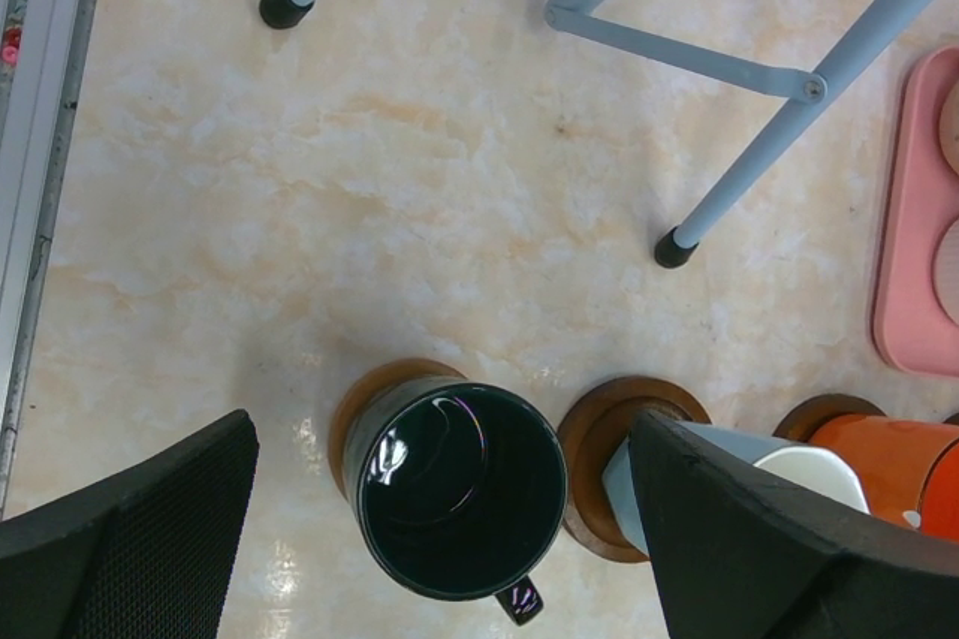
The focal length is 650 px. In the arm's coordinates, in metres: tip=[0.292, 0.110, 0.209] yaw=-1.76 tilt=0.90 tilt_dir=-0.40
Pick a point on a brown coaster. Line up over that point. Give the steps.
Brown coaster: at (596, 425)
Where the gripper would land: (344, 383)
Error right in the image ≈ 0.140 m
Error up in the image ≈ -0.025 m
Image right, in the arm's axes = (cos(yaw), sin(yaw)) = (cos(-1.76), sin(-1.76)) = (-0.188, -0.982)
Image up, in the arm's axes = (-sin(yaw), cos(yaw)) = (0.982, -0.188)
Move = error right × image right + error up × image up = 0.140 × (-0.188, -0.982) + (-0.025) × (0.982, -0.188) = (-0.051, -0.133) m
Goal = tip + move = (0.292, 0.110) + (-0.051, -0.133) = (0.241, -0.023) m
Length of the move = √((-0.051)² + (-0.133)²) = 0.142 m
Lined up before moving (within 0.02 m)? 0.142 ≥ 0.02, so no
